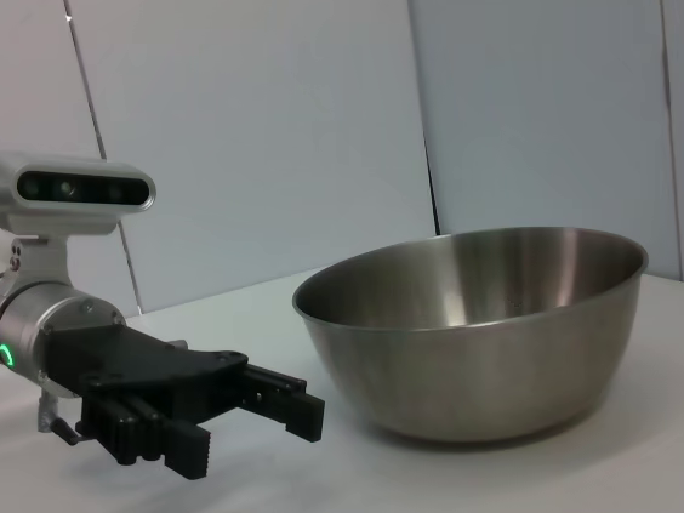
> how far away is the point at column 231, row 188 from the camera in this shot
Maybe 35.0 in.
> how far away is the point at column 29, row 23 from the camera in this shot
Maybe 30.6 in.
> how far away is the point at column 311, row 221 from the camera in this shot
Maybe 36.8 in.
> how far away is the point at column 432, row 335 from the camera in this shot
Maybe 15.7 in.
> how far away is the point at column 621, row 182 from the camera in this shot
Maybe 27.1 in.
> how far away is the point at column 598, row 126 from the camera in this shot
Maybe 27.4 in.
